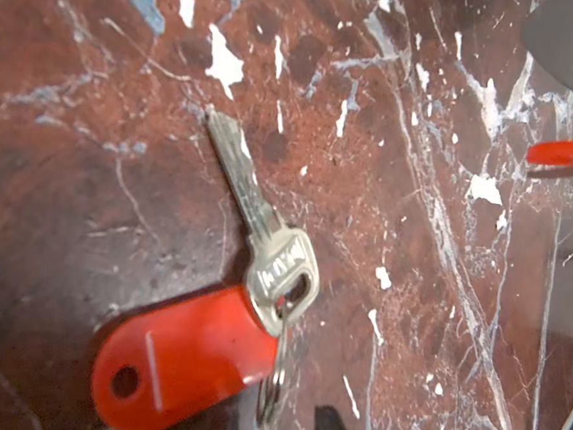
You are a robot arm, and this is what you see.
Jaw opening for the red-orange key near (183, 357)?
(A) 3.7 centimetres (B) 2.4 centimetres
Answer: (B)
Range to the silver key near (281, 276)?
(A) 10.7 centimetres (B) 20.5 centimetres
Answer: (A)
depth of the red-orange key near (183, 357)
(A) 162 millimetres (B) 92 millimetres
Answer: (B)
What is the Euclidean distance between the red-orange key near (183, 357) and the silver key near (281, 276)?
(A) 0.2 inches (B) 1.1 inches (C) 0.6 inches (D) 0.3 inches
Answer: (B)
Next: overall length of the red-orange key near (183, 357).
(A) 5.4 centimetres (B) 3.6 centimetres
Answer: (B)
